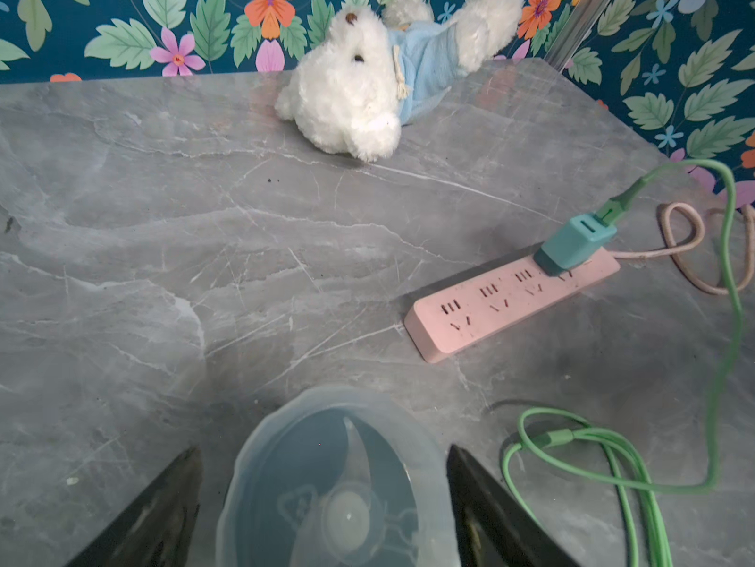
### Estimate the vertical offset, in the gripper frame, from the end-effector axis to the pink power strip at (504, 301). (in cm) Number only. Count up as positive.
-4.3

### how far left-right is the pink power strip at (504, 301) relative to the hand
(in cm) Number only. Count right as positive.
14.5

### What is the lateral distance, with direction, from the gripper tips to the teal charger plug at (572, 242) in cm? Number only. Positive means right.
20.1

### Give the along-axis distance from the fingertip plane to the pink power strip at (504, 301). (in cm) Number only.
16.8

